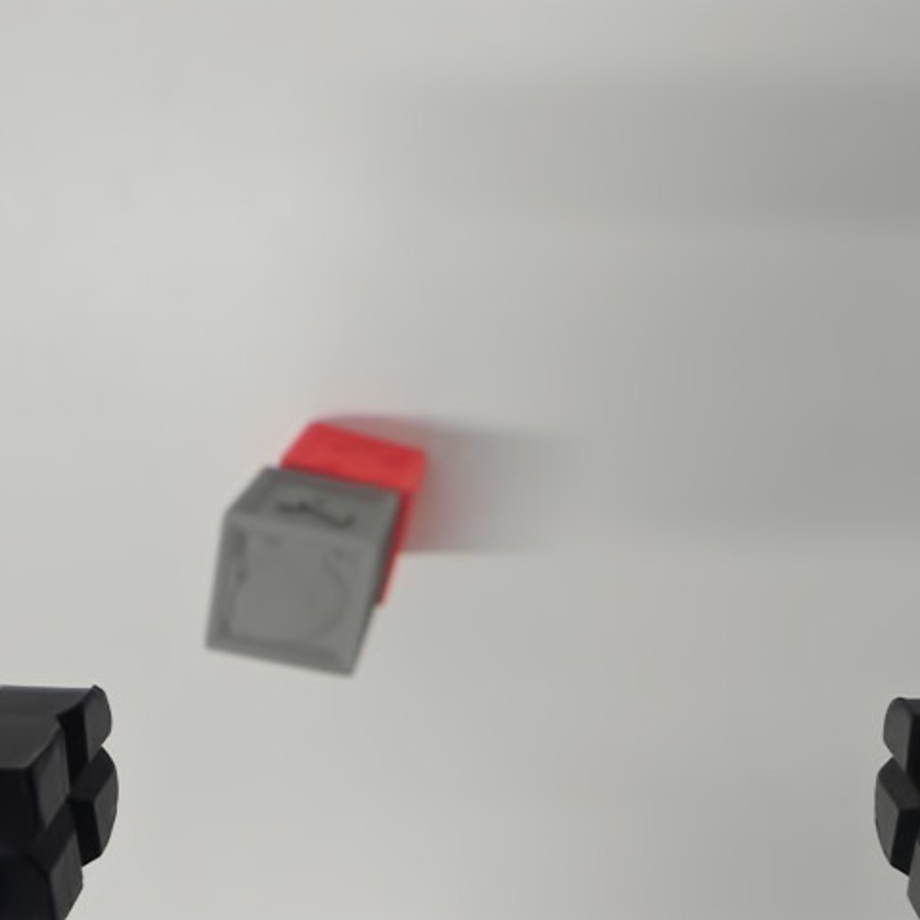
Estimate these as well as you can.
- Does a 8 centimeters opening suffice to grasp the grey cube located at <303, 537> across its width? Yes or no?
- Yes.
